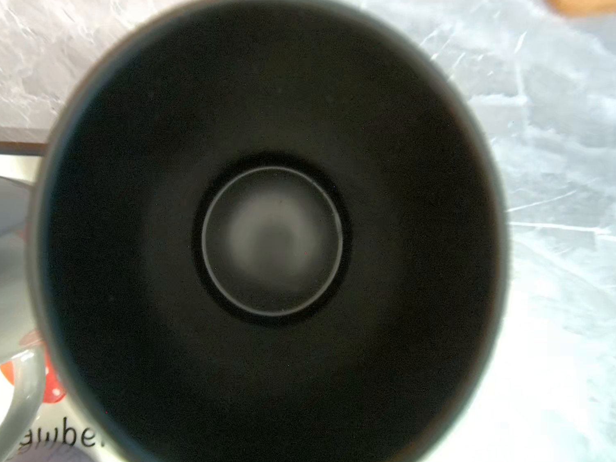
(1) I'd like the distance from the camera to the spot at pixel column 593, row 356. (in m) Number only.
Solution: 0.204
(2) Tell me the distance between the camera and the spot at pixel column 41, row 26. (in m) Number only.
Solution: 0.150
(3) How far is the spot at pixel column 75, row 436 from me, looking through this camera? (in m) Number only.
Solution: 0.154
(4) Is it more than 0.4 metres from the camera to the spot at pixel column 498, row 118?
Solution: nope
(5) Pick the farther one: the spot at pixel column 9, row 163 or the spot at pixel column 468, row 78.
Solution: spot at pixel column 468, row 78
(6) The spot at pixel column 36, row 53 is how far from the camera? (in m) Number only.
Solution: 0.150
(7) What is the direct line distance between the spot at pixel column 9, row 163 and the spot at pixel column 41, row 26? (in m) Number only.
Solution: 0.084
